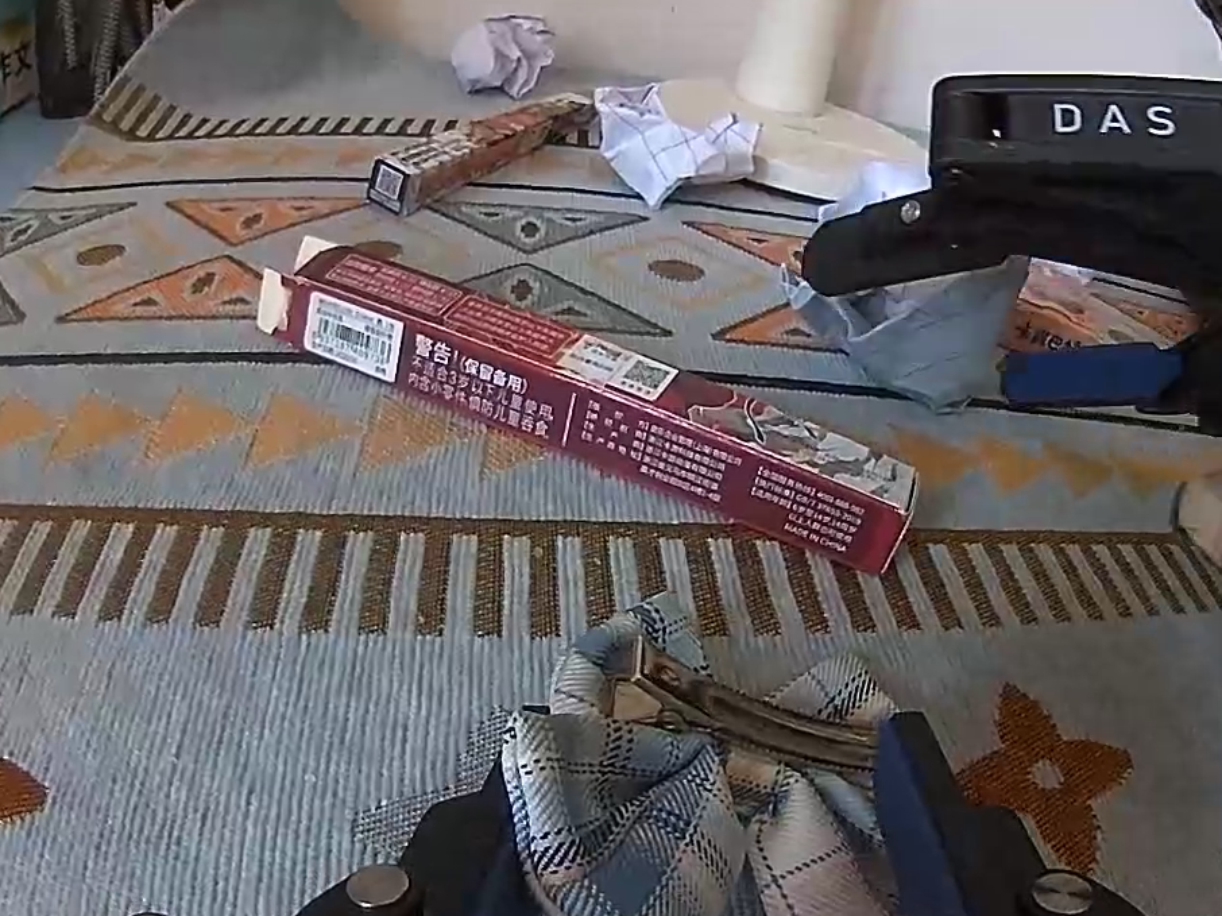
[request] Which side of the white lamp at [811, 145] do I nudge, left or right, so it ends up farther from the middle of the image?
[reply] left
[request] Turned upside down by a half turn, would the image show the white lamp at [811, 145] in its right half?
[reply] no
